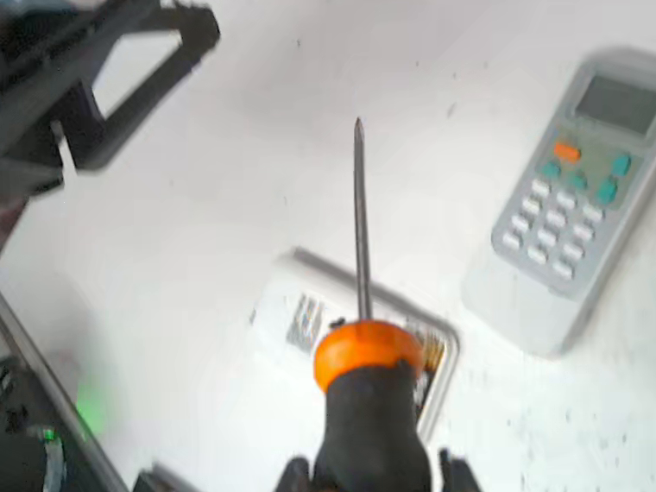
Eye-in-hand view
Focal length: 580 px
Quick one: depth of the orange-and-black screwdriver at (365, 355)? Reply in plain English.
The z-distance from the camera to the orange-and-black screwdriver at (365, 355) is 10.2 centimetres.
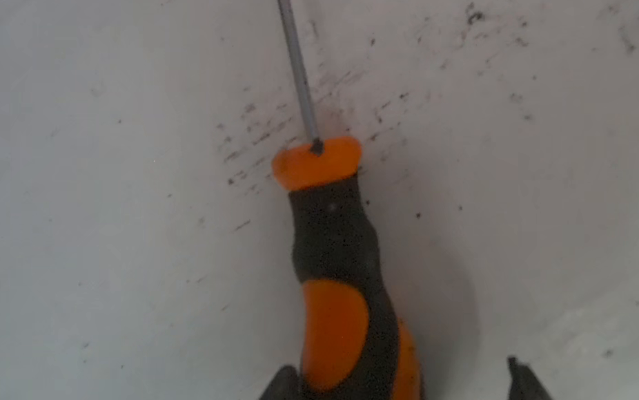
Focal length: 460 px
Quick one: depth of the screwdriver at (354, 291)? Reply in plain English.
The z-distance from the camera to the screwdriver at (354, 291) is 9.8 centimetres.
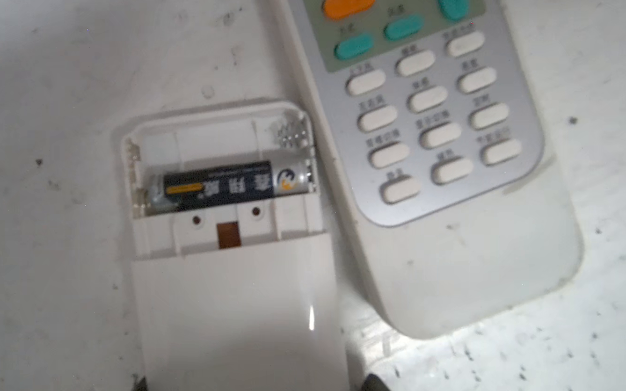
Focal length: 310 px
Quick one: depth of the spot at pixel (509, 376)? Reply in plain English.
The z-distance from the camera to the spot at pixel (509, 376) is 10.5 centimetres.
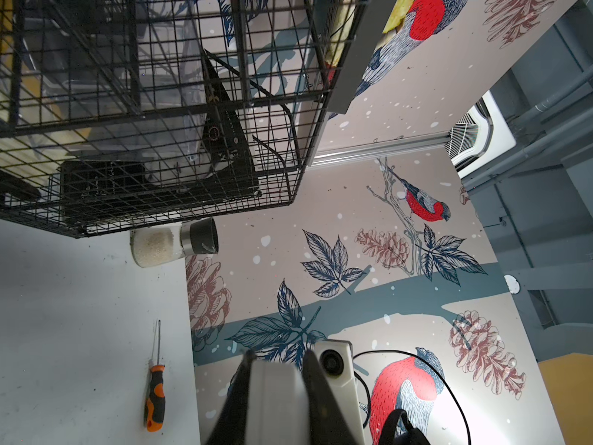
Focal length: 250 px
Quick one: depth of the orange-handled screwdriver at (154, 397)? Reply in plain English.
The z-distance from the camera to the orange-handled screwdriver at (154, 397) is 36.3 centimetres.
